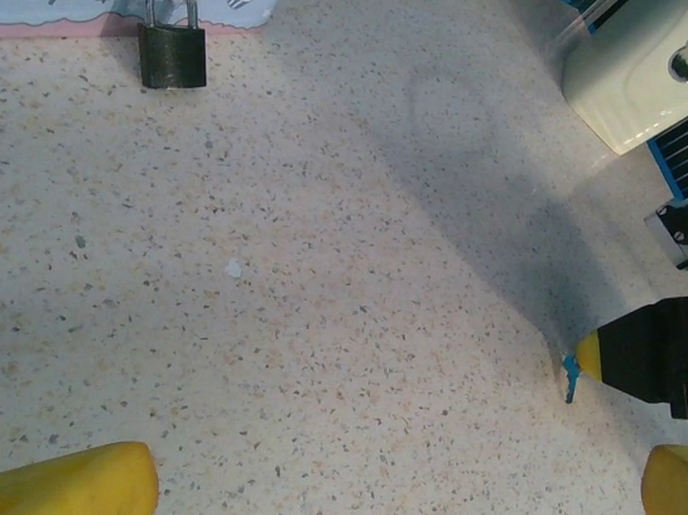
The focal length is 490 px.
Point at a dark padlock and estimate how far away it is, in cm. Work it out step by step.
Pixel: (172, 51)
Endpoints: (139, 39), (205, 37)
Apparent size = sqrt((205 - 139)^2 + (39 - 37)^2) = 66 px
Physical size ≈ 3.1 cm
Depth = focal length * physical size / apparent size = 490 * 3.1 / 66 = 23.0 cm
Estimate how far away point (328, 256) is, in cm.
27.2
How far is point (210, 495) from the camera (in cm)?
19.0
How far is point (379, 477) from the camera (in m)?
0.24
